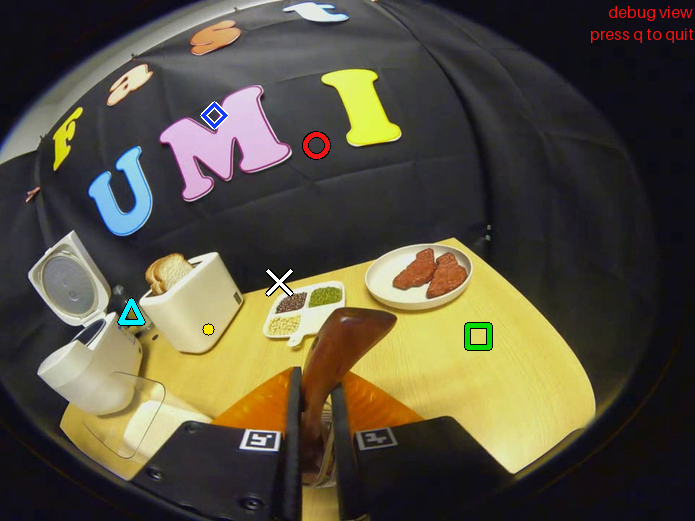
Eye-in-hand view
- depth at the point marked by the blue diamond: 45.3 centimetres.
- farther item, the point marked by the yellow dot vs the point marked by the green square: The point marked by the yellow dot.
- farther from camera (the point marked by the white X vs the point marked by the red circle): The point marked by the white X.
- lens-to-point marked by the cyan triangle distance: 46.3 centimetres.
